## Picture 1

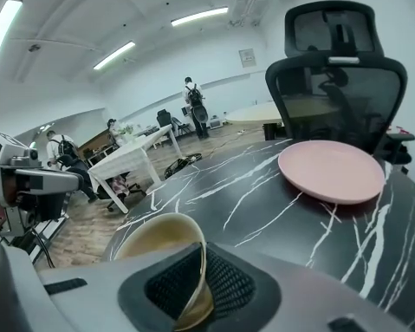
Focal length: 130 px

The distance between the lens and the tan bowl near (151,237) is 0.14 metres.
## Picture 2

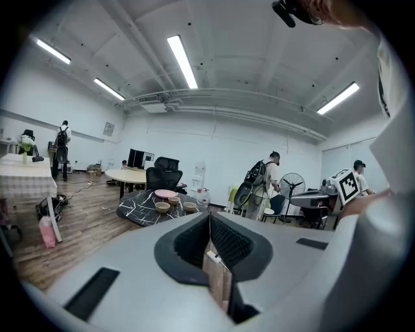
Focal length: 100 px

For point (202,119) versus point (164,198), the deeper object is point (202,119).
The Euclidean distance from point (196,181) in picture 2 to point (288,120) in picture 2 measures 3.48 metres.
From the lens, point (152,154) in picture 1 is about 4.01 metres away.
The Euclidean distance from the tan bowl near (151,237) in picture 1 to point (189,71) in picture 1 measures 4.61 metres.
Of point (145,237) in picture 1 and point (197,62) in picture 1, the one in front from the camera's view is point (145,237) in picture 1.
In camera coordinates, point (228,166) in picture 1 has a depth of 0.41 metres.
